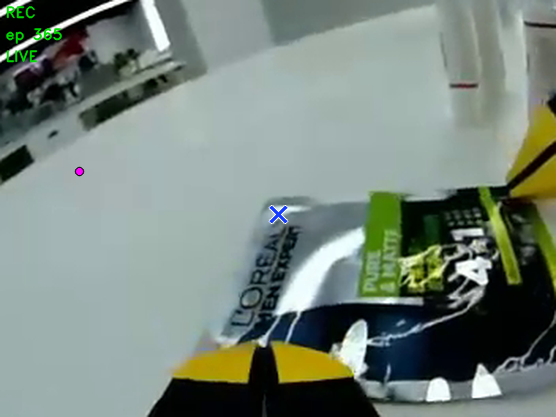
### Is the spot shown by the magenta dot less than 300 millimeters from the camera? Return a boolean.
false

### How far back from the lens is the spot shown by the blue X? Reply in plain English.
204 millimeters or so.

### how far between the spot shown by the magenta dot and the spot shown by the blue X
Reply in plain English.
Just about 389 millimeters.

